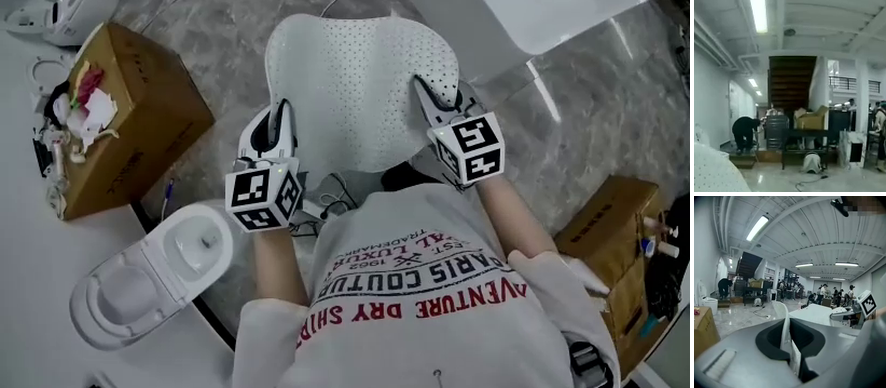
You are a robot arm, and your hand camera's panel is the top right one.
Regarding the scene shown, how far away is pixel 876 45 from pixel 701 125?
4.471 meters

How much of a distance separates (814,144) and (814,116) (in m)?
0.832

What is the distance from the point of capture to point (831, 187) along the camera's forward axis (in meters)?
1.913

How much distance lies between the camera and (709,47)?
2.852 metres

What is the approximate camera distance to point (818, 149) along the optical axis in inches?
123.20

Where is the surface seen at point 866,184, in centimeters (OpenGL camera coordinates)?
(142.3, -141.3, -206.9)

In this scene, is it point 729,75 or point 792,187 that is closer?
point 792,187

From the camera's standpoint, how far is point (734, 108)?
4.768 m

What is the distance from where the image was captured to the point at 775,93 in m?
4.816

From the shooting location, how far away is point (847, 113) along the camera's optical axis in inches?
145.45

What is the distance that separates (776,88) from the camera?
4.691m

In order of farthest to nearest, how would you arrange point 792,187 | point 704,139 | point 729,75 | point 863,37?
point 729,75 > point 863,37 > point 704,139 > point 792,187

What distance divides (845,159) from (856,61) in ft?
8.142

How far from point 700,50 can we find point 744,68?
5.154 feet

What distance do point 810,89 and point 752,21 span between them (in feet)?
9.931

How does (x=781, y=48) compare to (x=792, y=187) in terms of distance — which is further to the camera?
(x=781, y=48)

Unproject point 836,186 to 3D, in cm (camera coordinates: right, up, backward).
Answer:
(81.8, -139.2, -194.9)

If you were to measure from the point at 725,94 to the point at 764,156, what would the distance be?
2.258 meters

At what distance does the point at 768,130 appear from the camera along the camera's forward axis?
3457 millimetres

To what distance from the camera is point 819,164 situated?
250.2cm

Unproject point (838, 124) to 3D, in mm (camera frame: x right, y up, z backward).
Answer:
(1252, -679, -3614)

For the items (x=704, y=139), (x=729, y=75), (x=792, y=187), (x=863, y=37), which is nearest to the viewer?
(x=792, y=187)

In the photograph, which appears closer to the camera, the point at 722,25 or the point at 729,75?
the point at 722,25
